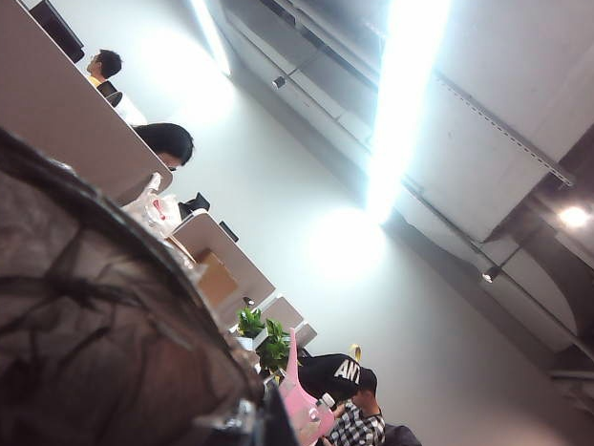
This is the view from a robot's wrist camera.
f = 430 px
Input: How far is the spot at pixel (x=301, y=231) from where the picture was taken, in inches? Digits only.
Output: 195.3
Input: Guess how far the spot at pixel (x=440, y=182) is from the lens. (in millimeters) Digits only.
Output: 3749
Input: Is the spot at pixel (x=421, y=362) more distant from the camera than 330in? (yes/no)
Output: No
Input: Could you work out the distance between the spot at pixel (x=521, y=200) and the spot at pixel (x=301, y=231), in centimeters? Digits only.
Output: 245.7
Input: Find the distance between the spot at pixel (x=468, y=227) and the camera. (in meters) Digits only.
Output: 3.980
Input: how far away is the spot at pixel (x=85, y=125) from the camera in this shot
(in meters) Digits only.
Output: 0.745
